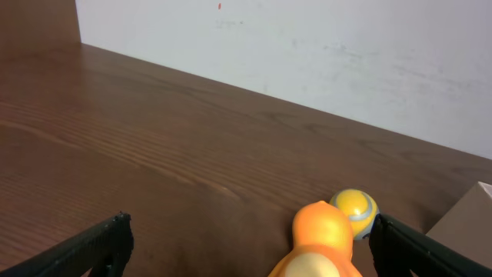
In the image, is the ball at 352,201 down or up with respect to the orange toy at 318,258?
Up.

Say left or right: where is the gripper relative to the orange toy at 318,258 in the picture?
Left.

which way do i move the gripper sideways to line up with the ball at 352,201?
Right.

